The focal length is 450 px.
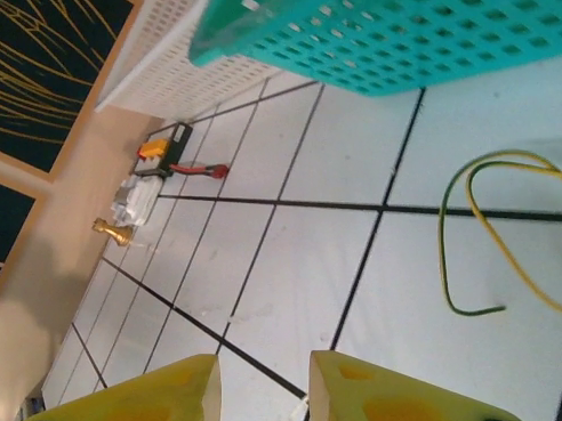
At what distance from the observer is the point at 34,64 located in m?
0.647

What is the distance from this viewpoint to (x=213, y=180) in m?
0.424

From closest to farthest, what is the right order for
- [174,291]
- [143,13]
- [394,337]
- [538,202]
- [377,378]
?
[377,378]
[538,202]
[394,337]
[174,291]
[143,13]

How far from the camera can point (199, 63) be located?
0.731ft

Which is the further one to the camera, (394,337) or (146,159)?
(146,159)

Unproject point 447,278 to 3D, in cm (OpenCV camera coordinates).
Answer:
(6.7, 2.8, 18.5)

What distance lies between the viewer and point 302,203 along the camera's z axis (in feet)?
0.953

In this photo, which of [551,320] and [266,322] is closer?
[551,320]

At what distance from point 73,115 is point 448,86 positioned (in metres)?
0.611

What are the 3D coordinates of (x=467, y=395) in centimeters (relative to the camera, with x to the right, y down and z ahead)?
(6.5, 6.4, 15.9)

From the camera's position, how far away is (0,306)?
2.086 feet

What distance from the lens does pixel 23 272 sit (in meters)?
0.650

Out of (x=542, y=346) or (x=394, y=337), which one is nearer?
(x=542, y=346)

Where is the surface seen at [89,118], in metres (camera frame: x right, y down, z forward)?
(-0.302, -0.146, 0.692)

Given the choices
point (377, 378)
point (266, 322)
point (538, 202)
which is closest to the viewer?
point (377, 378)

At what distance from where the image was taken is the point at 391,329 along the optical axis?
0.196 m

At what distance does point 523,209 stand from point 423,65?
0.259 feet

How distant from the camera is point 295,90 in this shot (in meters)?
0.366

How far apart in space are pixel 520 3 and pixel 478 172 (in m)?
0.068

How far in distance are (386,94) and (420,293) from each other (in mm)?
118

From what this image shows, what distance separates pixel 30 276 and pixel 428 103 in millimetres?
637

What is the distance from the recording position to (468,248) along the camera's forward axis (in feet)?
0.602

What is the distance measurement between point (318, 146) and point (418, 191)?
101 millimetres
